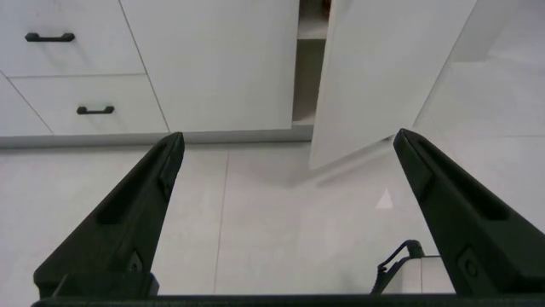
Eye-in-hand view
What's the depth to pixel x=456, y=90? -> 1196 mm
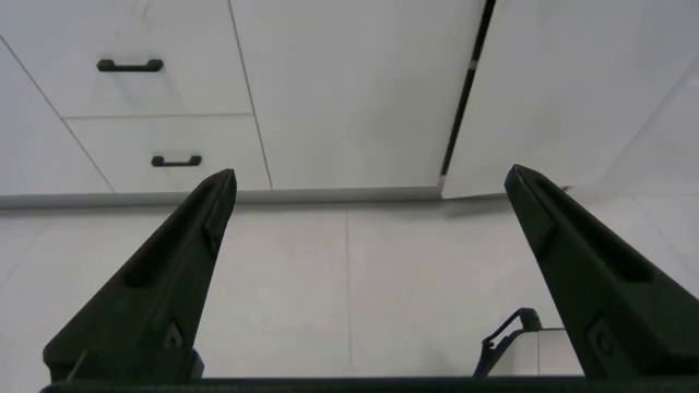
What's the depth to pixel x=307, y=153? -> 741 mm
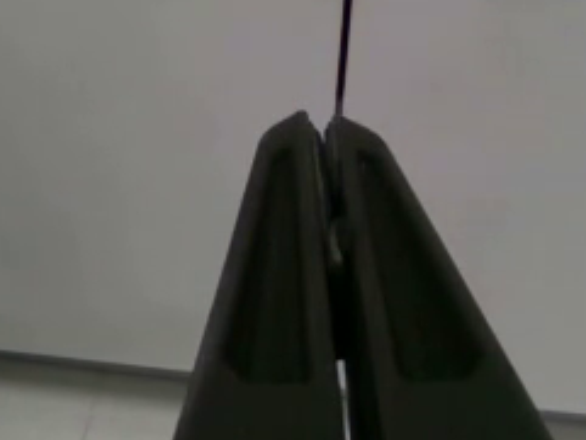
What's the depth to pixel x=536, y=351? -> 645 mm
